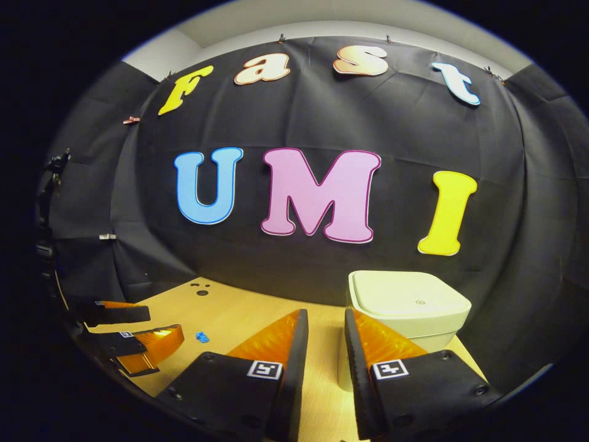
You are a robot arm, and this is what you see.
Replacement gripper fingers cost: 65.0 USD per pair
Q: Camera distance of the desktop located at (232, 313)? In mm, please. Reply in plain English.
A: Close to 646 mm.
Q: Depth to the small blue scrap located at (201, 336), please. In mm, please. Reply in plain English.
A: Depth: 465 mm.
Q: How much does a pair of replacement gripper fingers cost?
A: 65.0 USD
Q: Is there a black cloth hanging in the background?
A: Yes, a black cloth hangs across the background.
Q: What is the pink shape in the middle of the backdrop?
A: It is a large letter M.
Q: Please report the distance between the lens and the spot at pixel (365, 96). In mm, please. Reply in plain English.
A: 487 mm.
Q: Range to the garbage bin located at (407, 307)? In mm, please. Reply in plain English.
A: Depth: 221 mm.
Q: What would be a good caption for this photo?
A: A gripper with orange fingers reaches over a wooden table in front of a black backdrop with colorful letters.
